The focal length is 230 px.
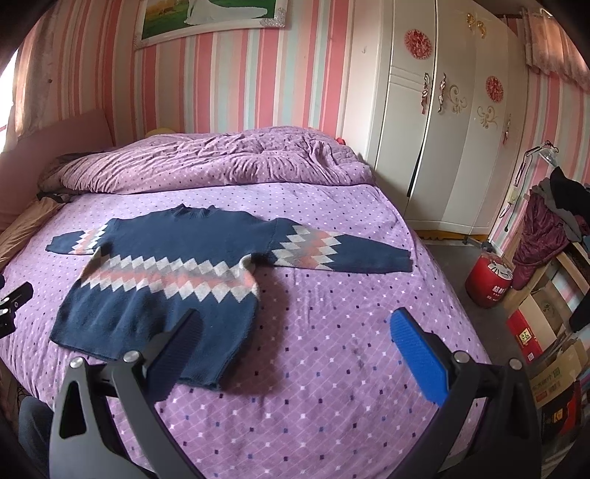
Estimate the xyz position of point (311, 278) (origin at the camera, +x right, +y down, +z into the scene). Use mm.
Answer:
(38, 86, 543)

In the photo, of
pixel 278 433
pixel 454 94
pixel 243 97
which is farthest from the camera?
pixel 243 97

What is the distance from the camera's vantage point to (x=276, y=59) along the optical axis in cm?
134.1

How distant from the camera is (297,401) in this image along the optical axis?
29.4cm

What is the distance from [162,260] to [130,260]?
109mm

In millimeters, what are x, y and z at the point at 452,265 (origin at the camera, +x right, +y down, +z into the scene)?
(1208, 181, 1441)

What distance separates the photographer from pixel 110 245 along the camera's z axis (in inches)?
21.63

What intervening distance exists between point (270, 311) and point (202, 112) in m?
1.786

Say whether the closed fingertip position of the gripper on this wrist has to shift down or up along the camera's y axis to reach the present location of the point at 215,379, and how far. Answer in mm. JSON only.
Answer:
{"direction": "down", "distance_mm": 161}

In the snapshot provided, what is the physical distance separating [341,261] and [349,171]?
2.050 ft

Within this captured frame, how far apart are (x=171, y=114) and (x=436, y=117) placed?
2.033m

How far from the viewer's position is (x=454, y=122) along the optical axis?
1.089 m

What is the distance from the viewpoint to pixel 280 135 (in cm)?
115.1

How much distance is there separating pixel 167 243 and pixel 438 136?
62.87 inches

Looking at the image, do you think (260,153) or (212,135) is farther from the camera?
(212,135)

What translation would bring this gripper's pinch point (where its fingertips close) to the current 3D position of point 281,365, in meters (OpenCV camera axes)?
(-0.024, 0.174, 0.219)

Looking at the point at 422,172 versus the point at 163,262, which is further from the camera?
the point at 422,172

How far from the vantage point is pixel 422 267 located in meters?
0.569

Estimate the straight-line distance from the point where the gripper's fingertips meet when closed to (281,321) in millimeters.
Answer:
329

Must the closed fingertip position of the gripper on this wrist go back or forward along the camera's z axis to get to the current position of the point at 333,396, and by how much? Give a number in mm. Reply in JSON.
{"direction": "forward", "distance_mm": 171}

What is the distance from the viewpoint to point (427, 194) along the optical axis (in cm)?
141.8

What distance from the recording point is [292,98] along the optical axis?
154.9 cm

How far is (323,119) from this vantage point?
166.9 centimetres

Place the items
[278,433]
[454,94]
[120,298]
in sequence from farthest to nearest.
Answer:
[454,94] > [120,298] > [278,433]

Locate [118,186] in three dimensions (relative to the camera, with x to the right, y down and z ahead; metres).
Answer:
(-0.894, -0.283, 0.865)

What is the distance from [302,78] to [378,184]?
40.75 inches

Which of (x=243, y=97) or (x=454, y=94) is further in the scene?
(x=243, y=97)
